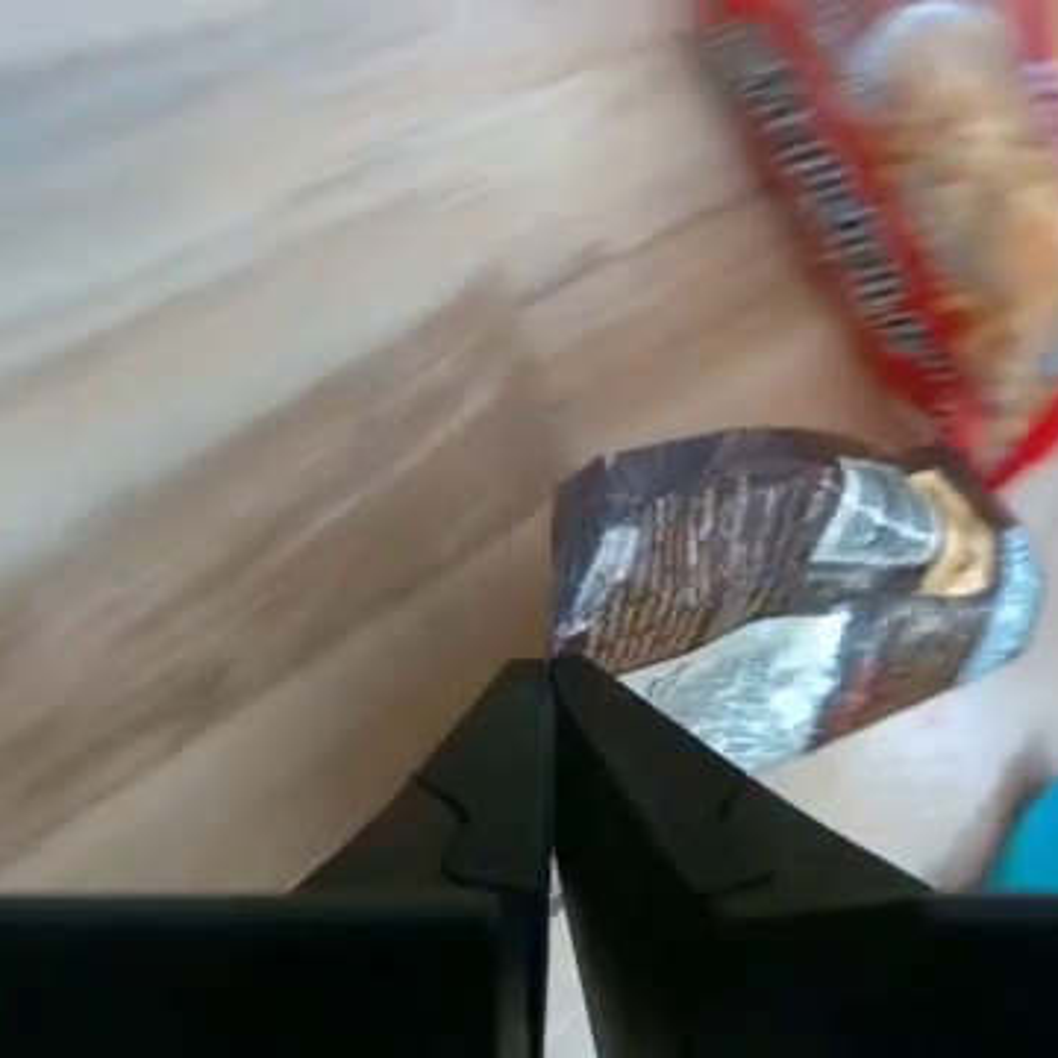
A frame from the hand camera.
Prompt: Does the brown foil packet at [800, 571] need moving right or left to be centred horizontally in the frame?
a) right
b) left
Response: b)

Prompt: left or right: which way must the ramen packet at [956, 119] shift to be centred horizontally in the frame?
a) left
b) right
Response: a)

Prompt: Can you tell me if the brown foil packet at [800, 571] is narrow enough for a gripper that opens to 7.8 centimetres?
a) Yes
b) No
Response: a)

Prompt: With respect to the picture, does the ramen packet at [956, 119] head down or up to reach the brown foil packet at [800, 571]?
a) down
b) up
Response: a)

